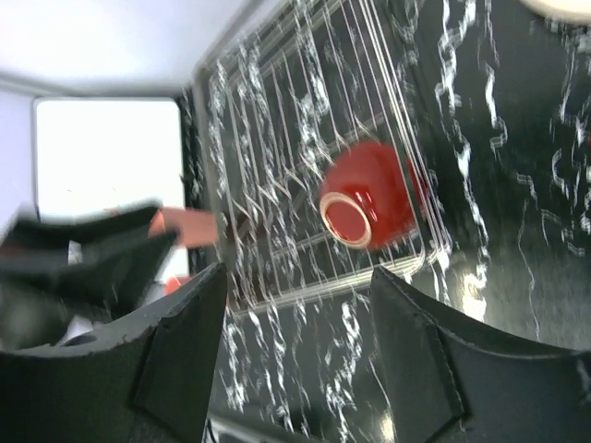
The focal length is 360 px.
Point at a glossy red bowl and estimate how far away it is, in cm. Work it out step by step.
Location: (366, 209)
Endpoints: (350, 151), (376, 248)
Apparent span = √((376 − 350)² + (248 − 151)²) = 100 px
Actual span ≈ 10.3 cm
Depth = focal length × actual span / apparent span = 360 × 10.3 / 100 = 37.1 cm
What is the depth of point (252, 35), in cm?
66.3
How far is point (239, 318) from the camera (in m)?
0.683
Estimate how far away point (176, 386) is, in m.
0.091
